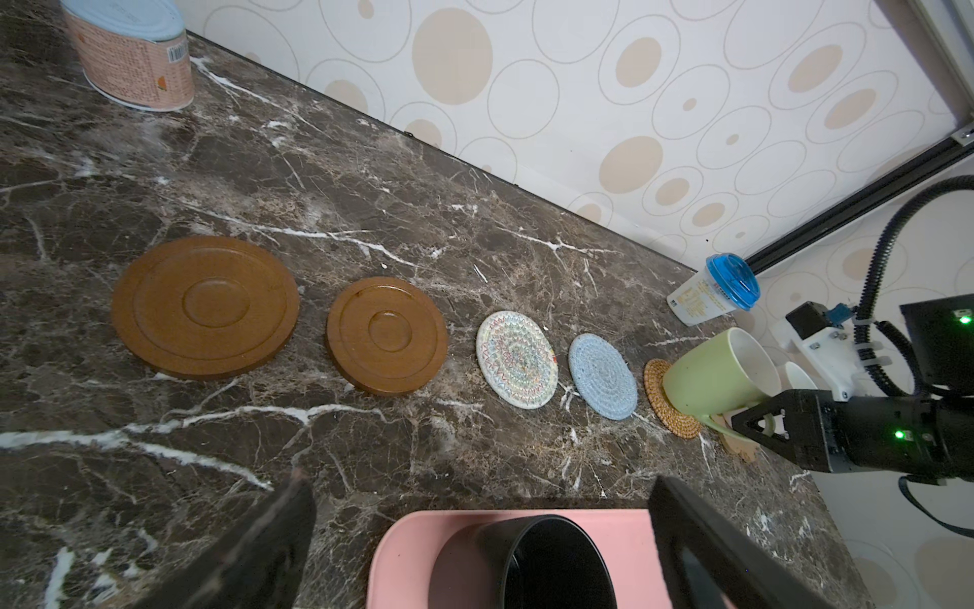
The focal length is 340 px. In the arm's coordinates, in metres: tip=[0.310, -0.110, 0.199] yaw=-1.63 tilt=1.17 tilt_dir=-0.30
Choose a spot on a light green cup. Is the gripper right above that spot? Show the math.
Light green cup: pixel (717, 377)
Going straight down, the gripper lands at: (345, 543)
Offset right in the picture ≈ 0.364 m
Offset up in the picture ≈ 0.156 m
Picture right, in the arm's axes = (cos(yaw), sin(yaw)) = (cos(-1.63), sin(-1.63)) = (-0.059, -0.998)
Picture up, in the arm's axes = (-sin(yaw), cos(yaw)) = (0.998, -0.059)
Move = offset right · picture right + offset up · picture up = 0.364 · (-0.059, -0.998) + 0.156 · (0.998, -0.059) = (0.134, -0.372) m
New position = tip + move = (0.310, -0.110) + (0.134, -0.372) = (0.444, -0.482) m
Length of the move = √(0.134² + (-0.372)²) = 0.395 m
Lined up (within 0.02 m)? 0.395 ≥ 0.02, so no
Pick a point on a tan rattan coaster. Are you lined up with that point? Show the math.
Tan rattan coaster: pixel (662, 405)
Going straight down, the gripper lands at: (345, 543)
Offset right in the picture ≈ 0.376 m
Offset up in the picture ≈ 0.154 m
Picture right, in the arm's axes = (cos(yaw), sin(yaw)) = (cos(-1.63), sin(-1.63)) = (-0.059, -0.998)
Picture up, in the arm's axes = (-sin(yaw), cos(yaw)) = (0.998, -0.059)
Move = offset right · picture right + offset up · picture up = 0.376 · (-0.059, -0.998) + 0.154 · (0.998, -0.059) = (0.132, -0.384) m
New position = tip + move = (0.310, -0.110) + (0.132, -0.384) = (0.442, -0.494) m
Length of the move = √(0.132² + (-0.384)²) = 0.406 m
Lined up (within 0.02 m)? 0.406 ≥ 0.02, so no
